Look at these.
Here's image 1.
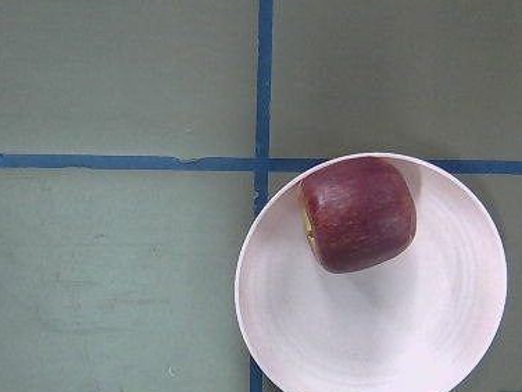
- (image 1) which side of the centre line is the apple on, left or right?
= right
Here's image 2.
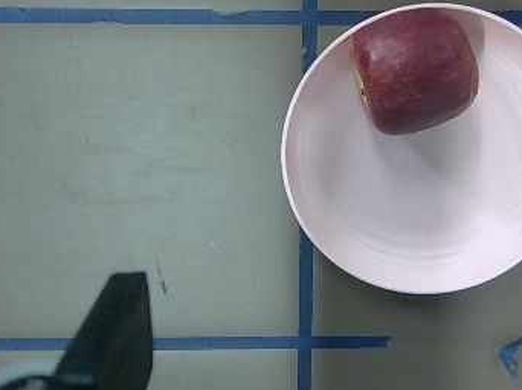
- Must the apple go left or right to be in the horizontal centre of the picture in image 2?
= left
